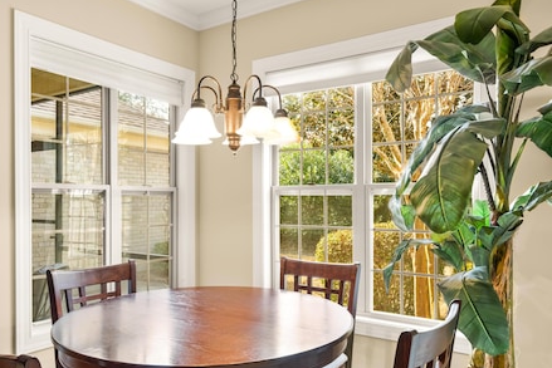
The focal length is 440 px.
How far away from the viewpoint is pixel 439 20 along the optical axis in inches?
103

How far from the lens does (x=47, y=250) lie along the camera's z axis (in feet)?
8.80

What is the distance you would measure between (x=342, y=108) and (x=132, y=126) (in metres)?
1.54

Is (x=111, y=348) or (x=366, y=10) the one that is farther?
(x=366, y=10)

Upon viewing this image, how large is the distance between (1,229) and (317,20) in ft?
7.73

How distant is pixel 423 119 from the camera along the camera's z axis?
280 cm

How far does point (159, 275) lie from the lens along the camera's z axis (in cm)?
343

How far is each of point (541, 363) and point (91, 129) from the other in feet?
9.87

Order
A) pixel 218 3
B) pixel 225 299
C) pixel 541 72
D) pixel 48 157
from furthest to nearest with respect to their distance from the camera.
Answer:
pixel 218 3 → pixel 48 157 → pixel 225 299 → pixel 541 72

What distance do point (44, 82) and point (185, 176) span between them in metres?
1.25

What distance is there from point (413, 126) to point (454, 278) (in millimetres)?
1335

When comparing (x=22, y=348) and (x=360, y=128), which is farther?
(x=360, y=128)

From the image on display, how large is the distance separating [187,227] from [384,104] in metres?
1.78

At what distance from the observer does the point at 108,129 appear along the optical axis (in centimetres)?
310

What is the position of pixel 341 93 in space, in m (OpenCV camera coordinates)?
(0.45, -0.62, 3.09)

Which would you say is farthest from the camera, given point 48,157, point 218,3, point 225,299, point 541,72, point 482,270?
point 218,3

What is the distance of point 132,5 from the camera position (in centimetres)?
314

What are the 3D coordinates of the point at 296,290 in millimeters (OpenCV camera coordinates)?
(120, 647, 2648)

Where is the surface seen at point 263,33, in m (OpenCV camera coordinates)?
(-0.10, -1.12, 3.31)

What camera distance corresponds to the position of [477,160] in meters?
1.44

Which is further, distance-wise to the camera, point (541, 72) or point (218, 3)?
point (218, 3)

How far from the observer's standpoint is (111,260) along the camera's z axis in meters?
3.02

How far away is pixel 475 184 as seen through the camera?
2497mm
